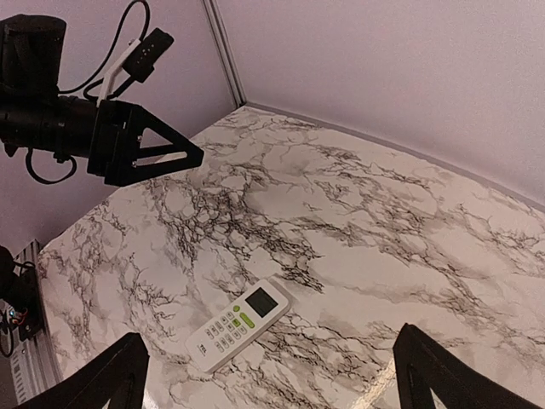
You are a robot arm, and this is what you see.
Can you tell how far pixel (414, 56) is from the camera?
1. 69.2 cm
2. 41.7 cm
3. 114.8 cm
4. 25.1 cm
2
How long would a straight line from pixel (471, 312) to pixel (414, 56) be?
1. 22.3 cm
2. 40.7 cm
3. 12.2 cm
2
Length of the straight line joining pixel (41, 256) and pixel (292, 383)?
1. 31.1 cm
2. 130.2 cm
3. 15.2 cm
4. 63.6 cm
4
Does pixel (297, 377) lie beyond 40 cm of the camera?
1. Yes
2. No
2
